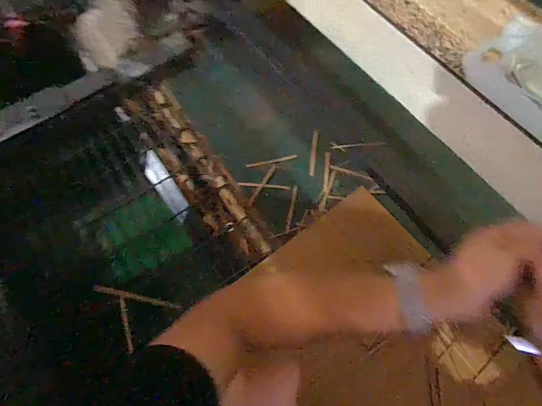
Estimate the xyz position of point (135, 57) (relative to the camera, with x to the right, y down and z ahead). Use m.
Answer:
(-0.429, -0.463, 1.099)

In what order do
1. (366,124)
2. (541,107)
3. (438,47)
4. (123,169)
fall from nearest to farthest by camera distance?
(541,107), (438,47), (366,124), (123,169)

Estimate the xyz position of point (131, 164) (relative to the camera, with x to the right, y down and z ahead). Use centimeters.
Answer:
(-39.9, -11.0, 98.9)

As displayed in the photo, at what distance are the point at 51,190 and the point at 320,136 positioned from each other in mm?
767

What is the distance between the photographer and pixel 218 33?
1043 millimetres

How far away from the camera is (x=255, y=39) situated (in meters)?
0.98

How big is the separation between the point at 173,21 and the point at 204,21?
4.05 inches

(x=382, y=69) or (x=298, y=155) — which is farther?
(x=298, y=155)

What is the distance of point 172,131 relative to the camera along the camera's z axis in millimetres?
1013

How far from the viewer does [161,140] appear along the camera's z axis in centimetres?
101.1

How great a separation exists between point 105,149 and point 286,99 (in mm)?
557

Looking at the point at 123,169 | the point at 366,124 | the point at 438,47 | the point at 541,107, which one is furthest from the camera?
the point at 123,169

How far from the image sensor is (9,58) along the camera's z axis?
1.21 m

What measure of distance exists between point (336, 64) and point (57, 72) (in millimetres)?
1061

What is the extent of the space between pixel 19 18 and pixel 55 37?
0.12 meters

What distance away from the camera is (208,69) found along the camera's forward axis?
41.00 inches

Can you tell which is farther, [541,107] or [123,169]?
[123,169]

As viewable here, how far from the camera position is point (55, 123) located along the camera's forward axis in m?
1.01

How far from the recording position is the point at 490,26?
0.54m

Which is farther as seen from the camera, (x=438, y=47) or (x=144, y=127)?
(x=144, y=127)

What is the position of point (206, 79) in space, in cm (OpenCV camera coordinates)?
(-19.5, -37.8, 103.7)

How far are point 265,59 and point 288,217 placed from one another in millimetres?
470

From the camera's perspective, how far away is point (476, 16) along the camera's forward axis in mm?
554
